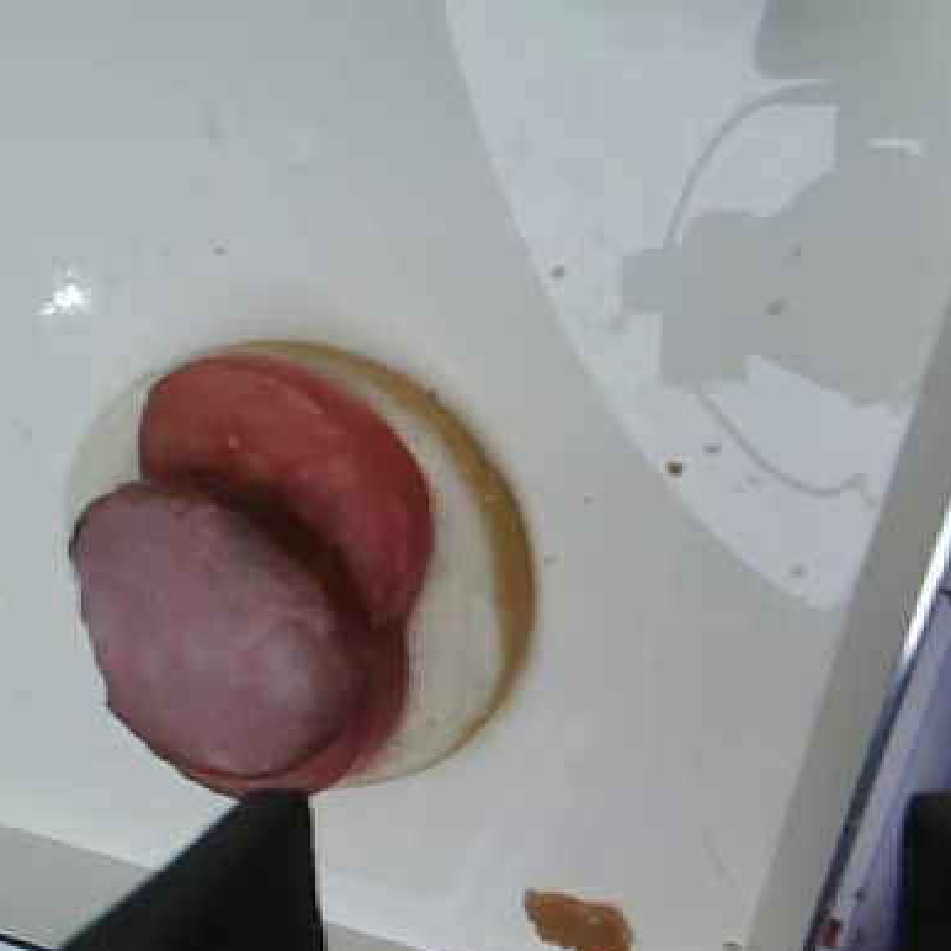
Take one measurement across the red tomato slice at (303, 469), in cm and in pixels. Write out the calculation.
True size: about 5.5 cm
Edges: (163, 379), (430, 551)
Size in the image = sqrt((430 - 163)^2 + (551 - 379)^2) = 318 px
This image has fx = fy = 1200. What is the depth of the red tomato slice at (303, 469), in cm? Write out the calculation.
Depth = focal length * true size / size in the image = 1200 * 5.5 / 318 = 20.8 cm
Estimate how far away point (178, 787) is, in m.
0.280
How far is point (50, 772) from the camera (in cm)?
28.6
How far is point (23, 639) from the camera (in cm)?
27.2
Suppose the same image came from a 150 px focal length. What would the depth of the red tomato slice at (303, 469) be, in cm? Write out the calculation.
Depth = focal length * true size / size in the image = 150 * 5.5 / 318 = 2.6 cm
